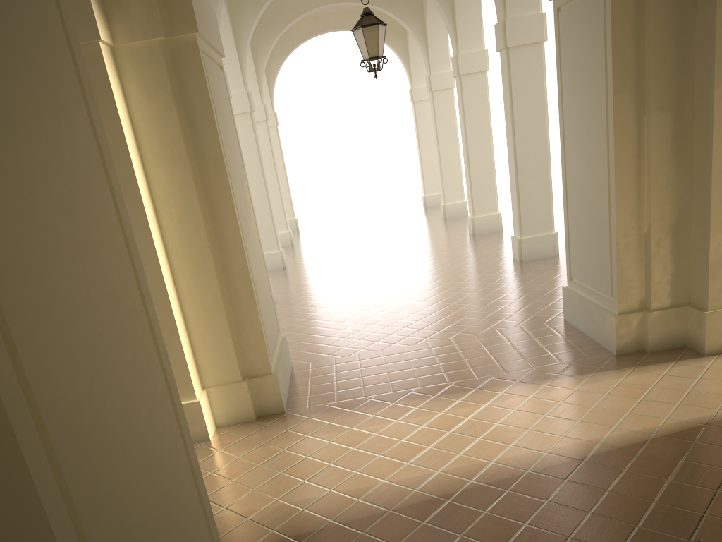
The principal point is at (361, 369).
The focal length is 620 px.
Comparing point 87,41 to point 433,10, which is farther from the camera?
point 433,10

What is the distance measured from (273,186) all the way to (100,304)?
16.6 m

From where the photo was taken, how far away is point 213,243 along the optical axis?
588 centimetres

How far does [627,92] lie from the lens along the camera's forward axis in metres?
5.64

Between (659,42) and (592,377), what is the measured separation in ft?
9.93

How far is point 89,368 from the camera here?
2122mm

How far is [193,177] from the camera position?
222 inches

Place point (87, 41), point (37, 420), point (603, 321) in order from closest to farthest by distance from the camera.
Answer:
point (37, 420) → point (87, 41) → point (603, 321)

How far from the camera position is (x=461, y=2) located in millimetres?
13178

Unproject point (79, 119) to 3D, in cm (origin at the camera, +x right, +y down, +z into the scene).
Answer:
(-110, -98, 241)

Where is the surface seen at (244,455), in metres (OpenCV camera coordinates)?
(-1.07, 0.78, 5.64)

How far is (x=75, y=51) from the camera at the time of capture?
2.49 m

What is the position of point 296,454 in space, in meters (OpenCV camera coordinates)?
(-0.57, 0.75, 5.49)

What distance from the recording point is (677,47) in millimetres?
5445

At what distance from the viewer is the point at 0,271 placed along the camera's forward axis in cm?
168

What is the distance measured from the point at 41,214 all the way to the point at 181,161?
3.87m

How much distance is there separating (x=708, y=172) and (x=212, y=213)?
4.55 meters

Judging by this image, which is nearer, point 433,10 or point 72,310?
point 72,310

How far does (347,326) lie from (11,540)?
7.57 metres

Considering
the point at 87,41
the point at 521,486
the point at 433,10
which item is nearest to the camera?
the point at 521,486

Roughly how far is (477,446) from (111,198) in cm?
347

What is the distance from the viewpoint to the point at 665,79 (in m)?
5.53

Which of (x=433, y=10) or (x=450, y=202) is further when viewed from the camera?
(x=450, y=202)
